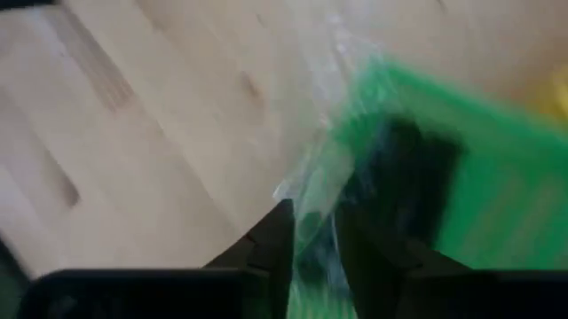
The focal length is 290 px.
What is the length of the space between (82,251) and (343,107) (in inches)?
9.60

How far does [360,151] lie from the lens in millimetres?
188

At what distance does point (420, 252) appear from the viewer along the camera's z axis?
65mm

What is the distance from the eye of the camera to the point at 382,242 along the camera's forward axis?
71 mm

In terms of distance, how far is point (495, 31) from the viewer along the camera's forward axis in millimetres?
169

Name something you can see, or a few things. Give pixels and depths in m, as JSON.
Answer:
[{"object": "green bin", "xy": [461, 195], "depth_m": 0.179}]

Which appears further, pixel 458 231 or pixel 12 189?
pixel 12 189

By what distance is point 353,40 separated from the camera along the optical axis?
18.4 cm

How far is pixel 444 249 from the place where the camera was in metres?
0.185

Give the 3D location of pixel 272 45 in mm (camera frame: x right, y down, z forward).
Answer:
(-9, -79, 194)

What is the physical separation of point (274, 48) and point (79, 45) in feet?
0.514

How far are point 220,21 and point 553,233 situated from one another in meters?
0.251

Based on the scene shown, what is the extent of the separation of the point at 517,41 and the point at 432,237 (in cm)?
12.8

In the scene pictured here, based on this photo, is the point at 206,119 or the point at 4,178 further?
the point at 4,178

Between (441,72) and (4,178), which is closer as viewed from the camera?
(441,72)

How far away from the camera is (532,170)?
0.171 metres

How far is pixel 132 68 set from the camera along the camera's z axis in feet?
0.708

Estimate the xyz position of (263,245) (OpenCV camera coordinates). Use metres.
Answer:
(-0.005, 0.020, 0.068)
